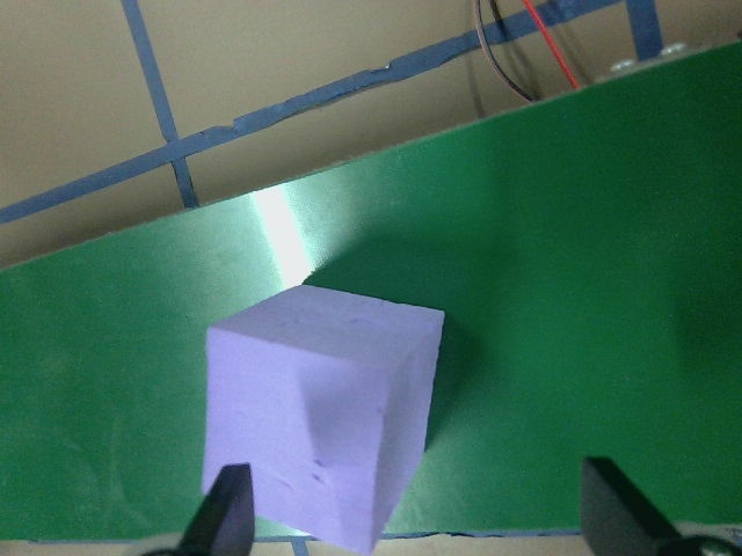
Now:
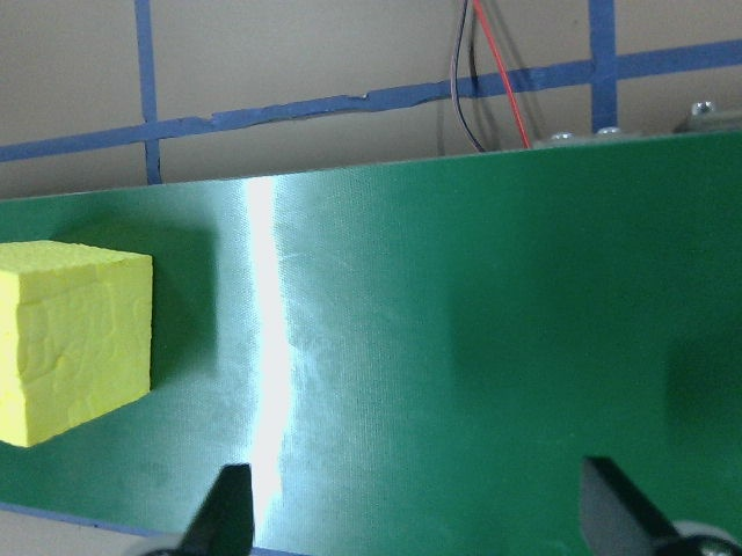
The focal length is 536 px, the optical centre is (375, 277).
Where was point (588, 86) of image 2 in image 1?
[623, 4]
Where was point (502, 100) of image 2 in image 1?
[534, 39]
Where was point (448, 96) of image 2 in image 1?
[476, 48]
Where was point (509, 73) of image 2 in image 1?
[537, 8]
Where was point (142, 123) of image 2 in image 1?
[164, 144]
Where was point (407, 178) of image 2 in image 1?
[468, 147]
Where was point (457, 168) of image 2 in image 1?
[520, 125]
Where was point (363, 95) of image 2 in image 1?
[385, 66]
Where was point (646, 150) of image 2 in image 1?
[723, 63]
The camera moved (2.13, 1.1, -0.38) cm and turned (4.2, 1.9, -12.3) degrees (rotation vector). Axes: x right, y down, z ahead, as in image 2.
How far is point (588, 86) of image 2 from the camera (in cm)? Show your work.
Same point in image 1: (623, 4)
Lens distortion: small
Without the rotation = (623, 4) rotated by (-4.2, -1.9, 12.3) degrees = (641, 109)
Disparity in x = 641 - 588 = 53 px
Pixels from centre = 641 - 375 = 266 px
Depth = (focal length × move right - pixels from centre × move ahead) / disparity = (536 × 2.13 - 266 × (-0.38)) / 53 = (1141.68 - (-101.08)) / 53 = 1242.76 / 53 = 23.4 cm
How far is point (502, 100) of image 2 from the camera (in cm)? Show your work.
Same point in image 1: (534, 39)
Lens distortion: small
Without the rotation = (534, 39) rotated by (-4.2, -1.9, 12.3) degrees = (552, 122)
Disparity in x = 552 - 502 = 50 px
Pixels from centre = 552 - 375 = 177 px
Depth = (focal length × move right - pixels from centre × move ahead) / disparity = (536 × 2.13 - 177 × (-0.38)) / 50 = (1141.68 - (-67.26)) / 50 = 1208.94 / 50 = 24.2 cm
